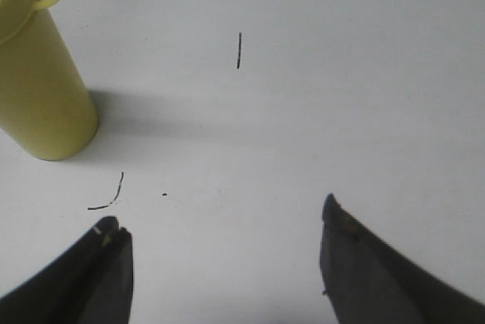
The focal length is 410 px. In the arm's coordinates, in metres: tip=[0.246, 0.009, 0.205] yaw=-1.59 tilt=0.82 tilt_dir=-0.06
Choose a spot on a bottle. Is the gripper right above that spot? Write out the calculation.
Bottle: pixel (14, 68)
Going straight down, the gripper lands at: (217, 298)
Error right in the image: about -0.102 m
Error up in the image: about 0.100 m
Image right, in the arm's axes = (cos(yaw), sin(yaw)) = (cos(-1.59), sin(-1.59)) = (-0.019, -1.000)
Image up, in the arm's axes = (-sin(yaw), cos(yaw)) = (1.000, -0.019)
Move = error right * image right + error up * image up = -0.102 * (-0.019, -1.000) + 0.100 * (1.000, -0.019) = (0.102, 0.100) m
Goal = tip + move = (0.246, 0.009) + (0.102, 0.100) = (0.348, 0.109) m
Distance to move = sqrt(0.102^2 + 0.100^2) = 0.143 m
Lined up (within 0.02 m)? 0.143 >= 0.02, so no
